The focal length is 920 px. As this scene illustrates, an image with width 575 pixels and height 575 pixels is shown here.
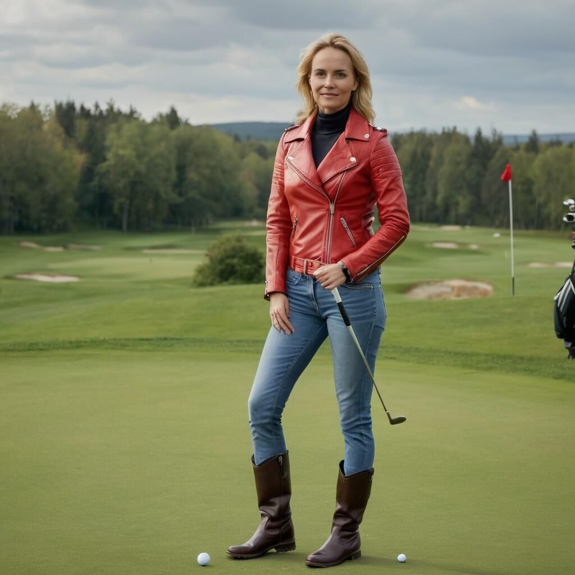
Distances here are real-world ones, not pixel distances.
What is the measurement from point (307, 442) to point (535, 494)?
1.53 meters

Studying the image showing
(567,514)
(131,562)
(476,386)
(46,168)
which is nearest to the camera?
(131,562)

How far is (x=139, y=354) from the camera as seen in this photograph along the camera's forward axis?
968 centimetres

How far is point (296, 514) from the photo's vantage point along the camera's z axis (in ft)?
13.9

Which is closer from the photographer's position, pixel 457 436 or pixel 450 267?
pixel 457 436

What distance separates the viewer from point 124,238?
216ft

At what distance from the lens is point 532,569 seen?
339 cm

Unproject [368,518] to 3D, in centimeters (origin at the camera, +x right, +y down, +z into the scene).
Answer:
(36, 104, 415)

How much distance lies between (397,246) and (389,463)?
1.73 metres

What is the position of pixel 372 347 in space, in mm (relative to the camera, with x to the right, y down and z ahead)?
(347, 245, 3787)

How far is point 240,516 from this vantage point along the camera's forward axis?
4.10m

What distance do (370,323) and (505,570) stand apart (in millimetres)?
1067

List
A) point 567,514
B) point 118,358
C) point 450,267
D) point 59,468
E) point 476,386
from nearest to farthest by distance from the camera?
point 567,514 → point 59,468 → point 476,386 → point 118,358 → point 450,267

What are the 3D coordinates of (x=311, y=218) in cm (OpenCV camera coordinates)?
(10, -28, 374)

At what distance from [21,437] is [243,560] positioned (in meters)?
2.49

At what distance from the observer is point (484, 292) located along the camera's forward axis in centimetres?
2292

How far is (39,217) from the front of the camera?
67.3 meters

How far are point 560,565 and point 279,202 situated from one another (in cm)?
180

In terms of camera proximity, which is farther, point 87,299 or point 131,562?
point 87,299

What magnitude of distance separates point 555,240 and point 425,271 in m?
24.4

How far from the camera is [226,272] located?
2798 centimetres

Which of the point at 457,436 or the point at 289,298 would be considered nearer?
the point at 289,298

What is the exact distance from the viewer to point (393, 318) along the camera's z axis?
1494 cm
